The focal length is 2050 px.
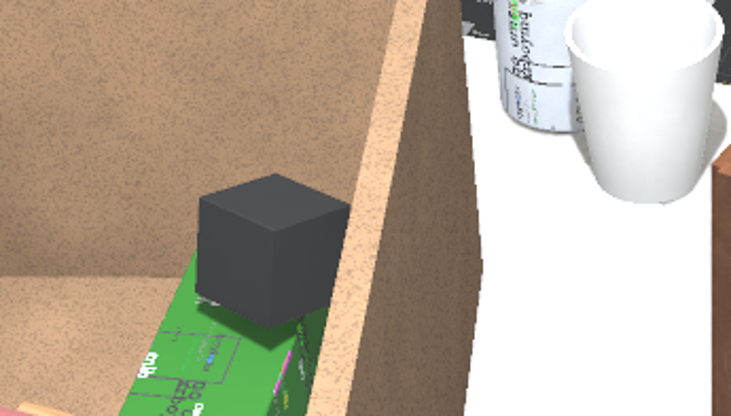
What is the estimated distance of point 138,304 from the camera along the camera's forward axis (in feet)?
3.376

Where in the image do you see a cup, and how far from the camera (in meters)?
(645,107), 1.008 meters

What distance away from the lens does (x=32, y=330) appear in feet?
3.353

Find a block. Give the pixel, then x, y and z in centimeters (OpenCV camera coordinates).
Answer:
(270, 249), at (-4.0, 1.7, 85.2)

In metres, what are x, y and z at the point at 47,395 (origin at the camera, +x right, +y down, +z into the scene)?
(-0.151, 0.089, 0.982)

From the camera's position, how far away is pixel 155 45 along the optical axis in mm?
955

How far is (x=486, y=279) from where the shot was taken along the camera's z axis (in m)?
1.022

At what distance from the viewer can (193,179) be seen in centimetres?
100.2

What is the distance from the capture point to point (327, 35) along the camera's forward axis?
939mm

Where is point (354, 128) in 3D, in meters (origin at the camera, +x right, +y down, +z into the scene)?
(-0.005, -0.038, 0.970)

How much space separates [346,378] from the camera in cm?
64.8

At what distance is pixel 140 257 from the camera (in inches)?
40.86
